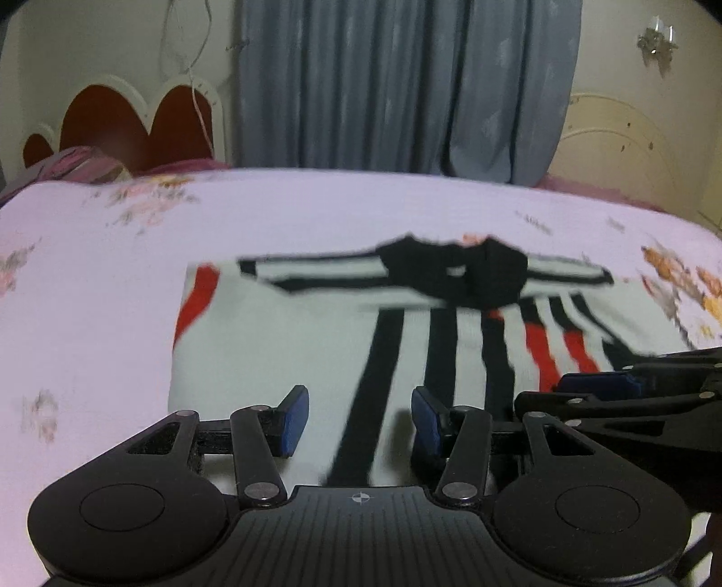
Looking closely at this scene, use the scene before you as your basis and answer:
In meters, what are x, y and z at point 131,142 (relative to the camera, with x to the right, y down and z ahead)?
(-1.053, -0.789, 1.152)

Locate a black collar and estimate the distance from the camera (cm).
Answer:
(465,271), 27.8 cm

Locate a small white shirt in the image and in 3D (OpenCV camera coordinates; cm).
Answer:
[280,343], at (-4.8, 1.9, 20.3)

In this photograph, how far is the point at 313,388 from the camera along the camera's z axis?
18.0cm

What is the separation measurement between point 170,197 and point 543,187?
1607 mm

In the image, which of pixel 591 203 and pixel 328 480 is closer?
pixel 328 480

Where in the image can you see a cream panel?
(618, 145)

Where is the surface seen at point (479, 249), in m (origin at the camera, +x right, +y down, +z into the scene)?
(0.118, -0.062, 0.311)

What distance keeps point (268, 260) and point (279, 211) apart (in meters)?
0.095

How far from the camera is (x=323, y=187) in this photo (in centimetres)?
39.7

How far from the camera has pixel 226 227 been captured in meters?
0.309

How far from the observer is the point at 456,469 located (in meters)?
0.069

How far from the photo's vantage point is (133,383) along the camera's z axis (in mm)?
164

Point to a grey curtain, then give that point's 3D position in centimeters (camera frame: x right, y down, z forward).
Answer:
(406, 86), at (20.1, -94.2, 116.3)

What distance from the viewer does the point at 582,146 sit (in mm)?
1299

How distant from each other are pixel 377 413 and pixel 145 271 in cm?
22.7

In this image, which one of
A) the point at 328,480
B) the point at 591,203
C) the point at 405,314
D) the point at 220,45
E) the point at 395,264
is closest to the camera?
the point at 328,480

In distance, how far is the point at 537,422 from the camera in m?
0.086

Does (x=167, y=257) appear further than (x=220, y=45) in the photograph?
No

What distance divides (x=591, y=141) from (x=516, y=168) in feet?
1.792

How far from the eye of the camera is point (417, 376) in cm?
19.2
